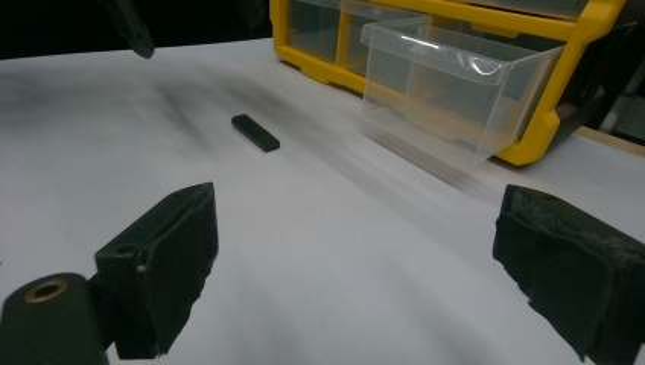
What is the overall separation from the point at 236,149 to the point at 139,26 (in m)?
0.114

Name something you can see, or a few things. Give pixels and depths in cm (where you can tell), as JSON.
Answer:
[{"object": "black stick", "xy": [256, 131], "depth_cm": 30.5}, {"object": "clear drawer", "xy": [457, 96]}]

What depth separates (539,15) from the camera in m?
0.253

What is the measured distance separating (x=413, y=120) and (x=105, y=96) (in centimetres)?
33.1

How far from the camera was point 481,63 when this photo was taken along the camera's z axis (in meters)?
0.200

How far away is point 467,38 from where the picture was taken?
0.275 metres

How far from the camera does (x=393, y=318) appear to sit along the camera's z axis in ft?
0.541

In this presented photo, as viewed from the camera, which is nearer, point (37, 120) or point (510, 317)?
point (510, 317)

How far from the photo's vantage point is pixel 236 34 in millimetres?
640

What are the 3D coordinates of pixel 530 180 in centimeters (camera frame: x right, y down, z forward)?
(17.9, -0.2, 28.3)

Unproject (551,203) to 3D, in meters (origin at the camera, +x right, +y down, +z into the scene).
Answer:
(0.055, 0.005, 0.079)

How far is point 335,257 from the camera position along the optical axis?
7.70 inches

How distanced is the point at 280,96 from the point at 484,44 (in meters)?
0.224

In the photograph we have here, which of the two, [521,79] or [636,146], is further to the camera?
[636,146]

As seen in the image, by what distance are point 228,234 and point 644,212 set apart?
311 millimetres

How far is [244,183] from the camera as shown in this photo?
25.0 cm

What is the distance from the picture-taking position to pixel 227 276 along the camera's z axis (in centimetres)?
18.0
